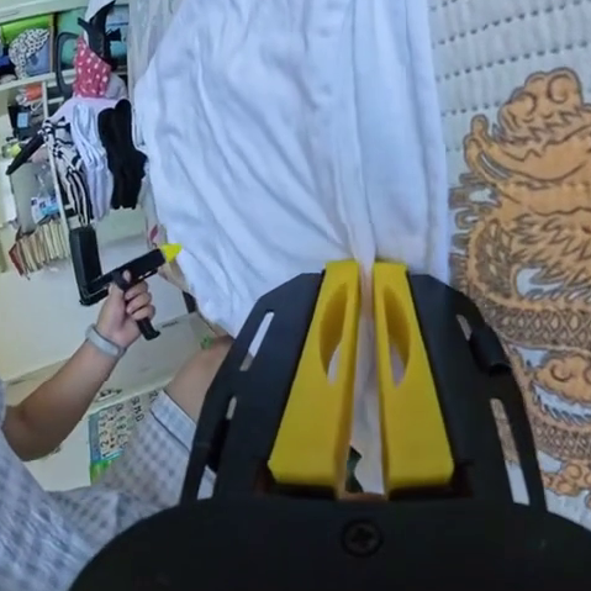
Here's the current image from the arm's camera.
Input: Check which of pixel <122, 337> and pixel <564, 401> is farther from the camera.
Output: That would be pixel <122, 337>.
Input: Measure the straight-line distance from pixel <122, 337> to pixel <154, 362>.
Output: Roughly 85.2 inches in a straight line.
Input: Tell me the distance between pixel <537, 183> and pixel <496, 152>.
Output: The distance is about 0.7 inches.
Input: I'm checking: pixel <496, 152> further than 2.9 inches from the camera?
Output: yes
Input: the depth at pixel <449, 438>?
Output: It's roughly 2.4 inches from the lens.
